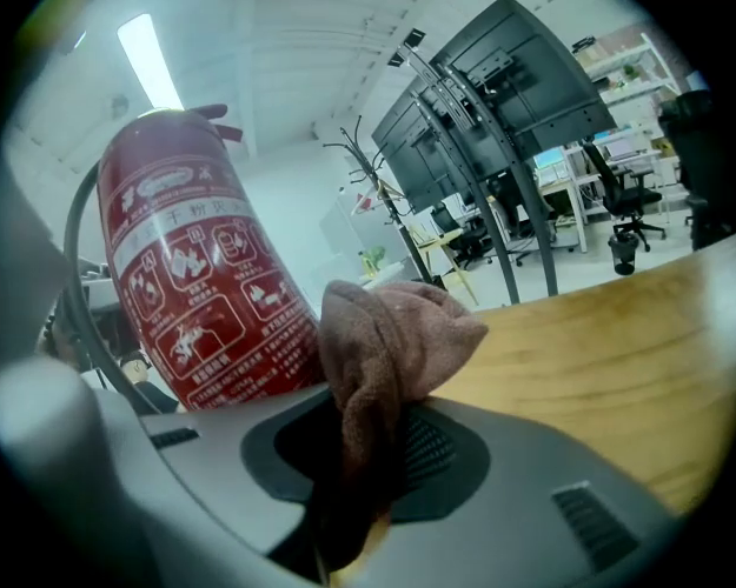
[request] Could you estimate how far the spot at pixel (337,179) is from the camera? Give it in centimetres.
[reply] Approximately 208.6cm.
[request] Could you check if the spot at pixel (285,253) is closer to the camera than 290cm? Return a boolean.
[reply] True
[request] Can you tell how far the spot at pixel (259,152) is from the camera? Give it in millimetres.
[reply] It's 1721mm away.
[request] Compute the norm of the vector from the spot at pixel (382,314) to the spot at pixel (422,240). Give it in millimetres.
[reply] Roughly 1899mm.
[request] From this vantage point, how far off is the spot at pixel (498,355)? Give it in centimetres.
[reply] The depth is 20.4cm.
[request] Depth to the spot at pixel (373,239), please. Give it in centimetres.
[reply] Roughly 169.4cm.
